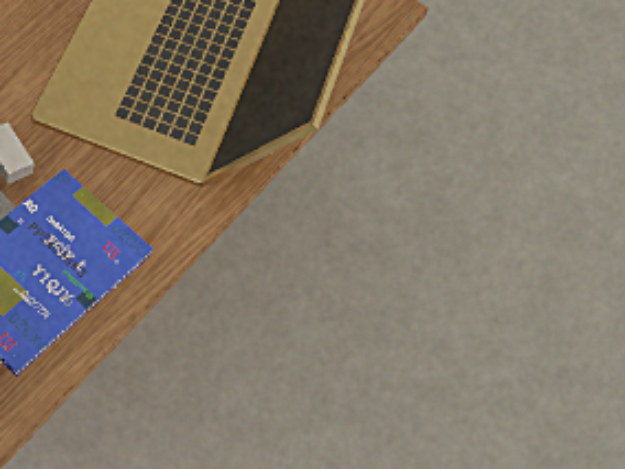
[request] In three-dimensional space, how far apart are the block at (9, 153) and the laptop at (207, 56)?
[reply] Approximately 0.32 m.
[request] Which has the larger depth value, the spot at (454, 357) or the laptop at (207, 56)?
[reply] The spot at (454, 357).
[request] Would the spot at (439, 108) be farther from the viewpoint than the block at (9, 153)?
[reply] Yes.
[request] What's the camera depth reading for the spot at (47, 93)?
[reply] Approximately 1.44 m.
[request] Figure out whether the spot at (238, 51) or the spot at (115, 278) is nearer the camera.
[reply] The spot at (115, 278).
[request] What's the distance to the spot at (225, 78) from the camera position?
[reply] Approximately 1.52 m.
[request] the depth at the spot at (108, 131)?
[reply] Approximately 1.43 m.
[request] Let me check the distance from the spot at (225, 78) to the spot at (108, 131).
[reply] Approximately 0.18 m.
